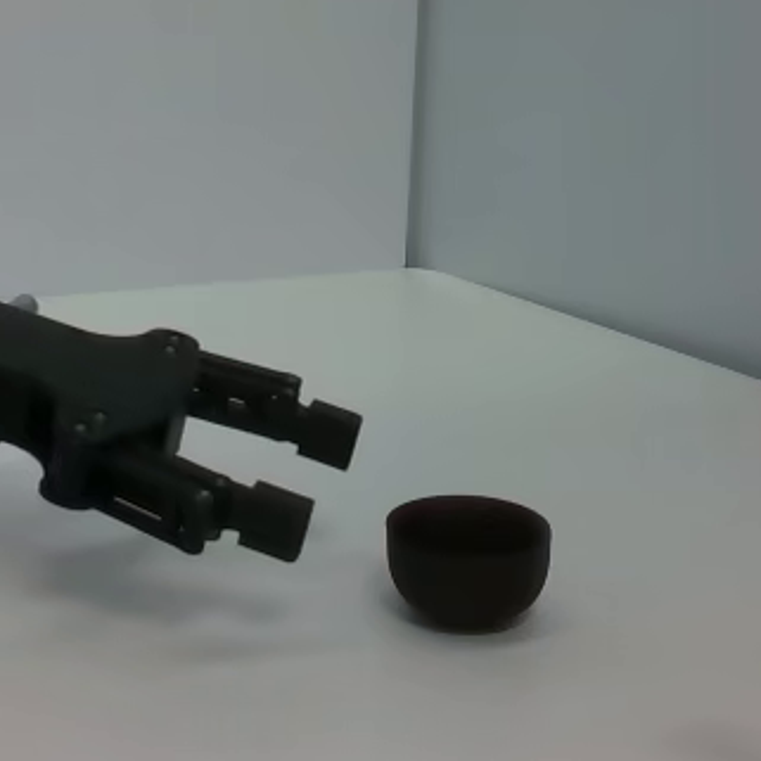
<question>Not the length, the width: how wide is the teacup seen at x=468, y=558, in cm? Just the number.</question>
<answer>4.7</answer>
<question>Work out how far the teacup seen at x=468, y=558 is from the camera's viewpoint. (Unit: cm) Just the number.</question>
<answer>41.6</answer>
